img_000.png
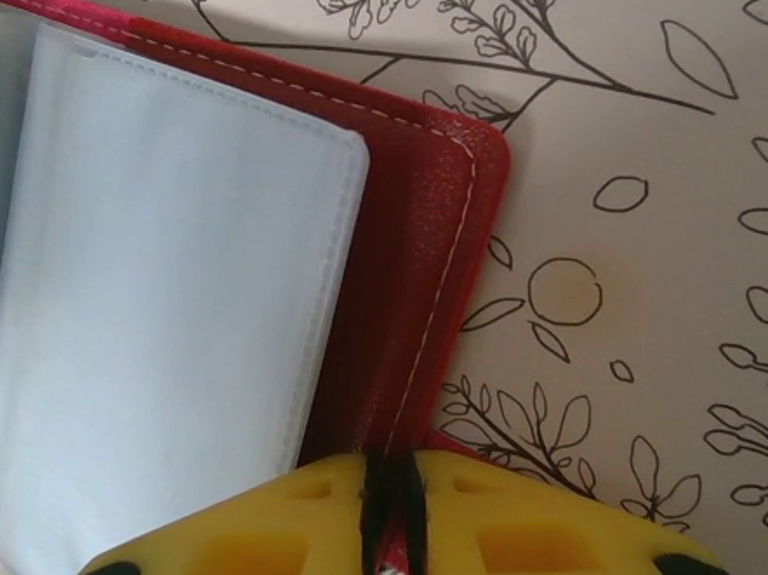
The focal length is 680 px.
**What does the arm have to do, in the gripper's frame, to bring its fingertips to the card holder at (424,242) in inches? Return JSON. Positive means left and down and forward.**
{"left_in": -0.2, "down_in": -1.3, "forward_in": 0.3}

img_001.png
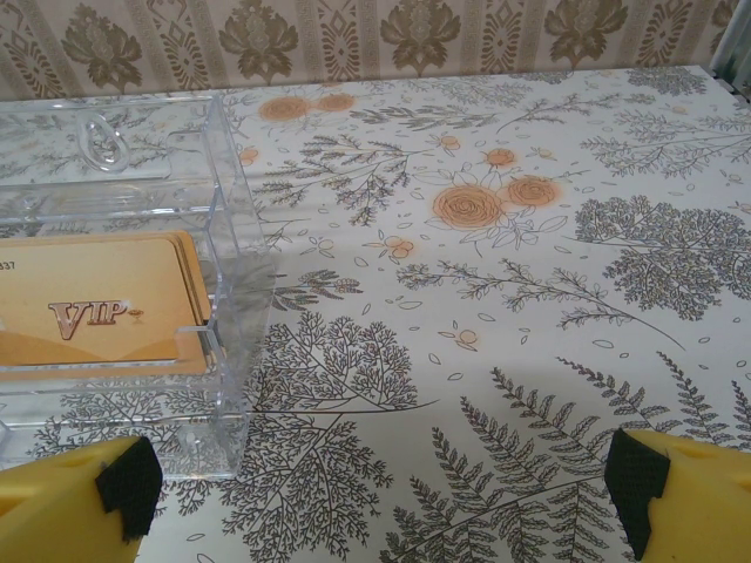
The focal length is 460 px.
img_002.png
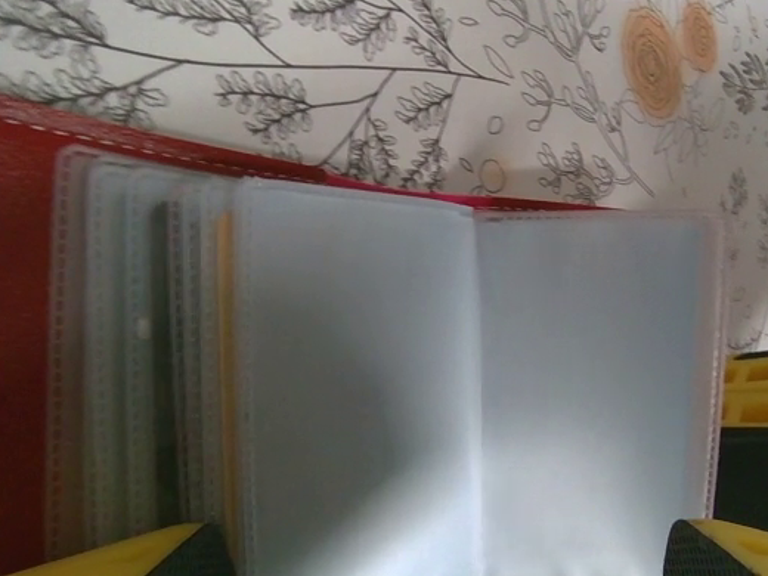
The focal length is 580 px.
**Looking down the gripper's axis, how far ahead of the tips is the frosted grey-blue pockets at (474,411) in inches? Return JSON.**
{"estimate_in": 1.5}

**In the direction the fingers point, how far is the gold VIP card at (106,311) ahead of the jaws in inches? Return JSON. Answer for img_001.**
{"estimate_in": 2.8}

